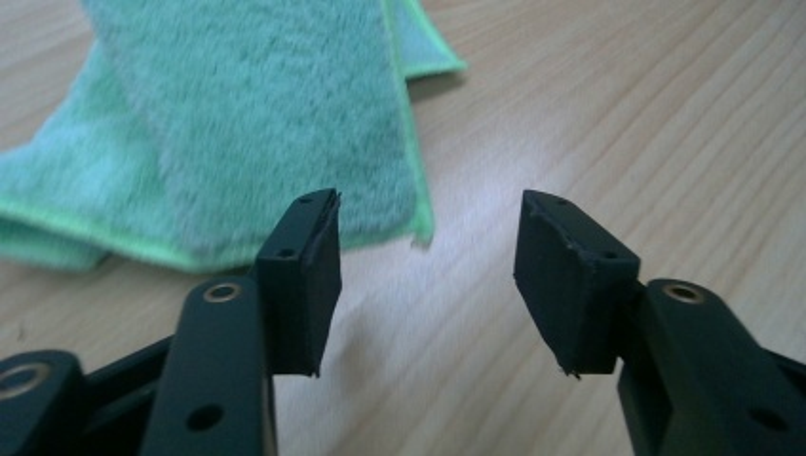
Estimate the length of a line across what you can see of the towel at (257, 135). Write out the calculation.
True size ~ 13.5 cm
Endpoints: (35, 135), (415, 135)
Size in pixels = 415 - 35 = 380 px
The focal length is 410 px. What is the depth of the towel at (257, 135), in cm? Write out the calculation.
Distance = focal length * true size / size in pixels = 410 * 13.5 / 380 = 14.6 cm
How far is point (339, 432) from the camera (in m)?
0.120
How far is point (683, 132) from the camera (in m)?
0.174
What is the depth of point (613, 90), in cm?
18.5
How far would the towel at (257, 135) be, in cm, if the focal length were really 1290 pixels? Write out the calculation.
Distance = focal length * true size / size in pixels = 1290 * 13.5 / 380 = 45.8 cm
